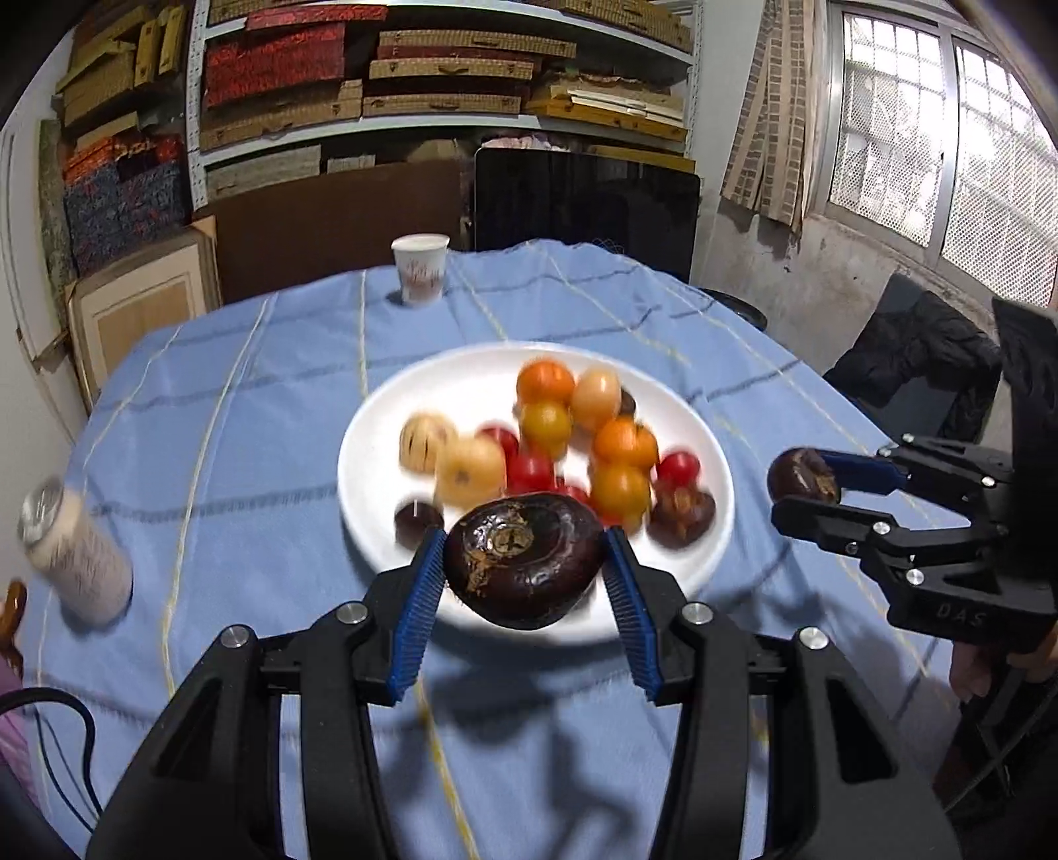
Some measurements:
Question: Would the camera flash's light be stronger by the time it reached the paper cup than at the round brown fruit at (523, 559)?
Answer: no

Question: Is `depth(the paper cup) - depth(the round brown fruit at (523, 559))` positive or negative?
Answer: positive

